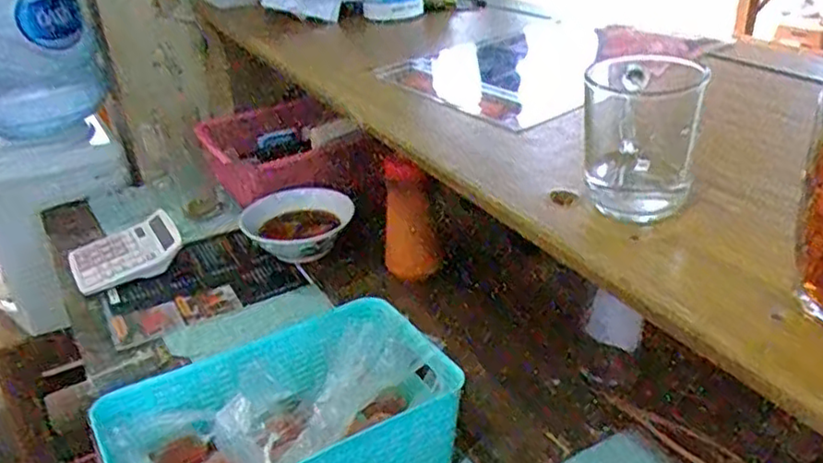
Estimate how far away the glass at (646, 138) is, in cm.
44.2
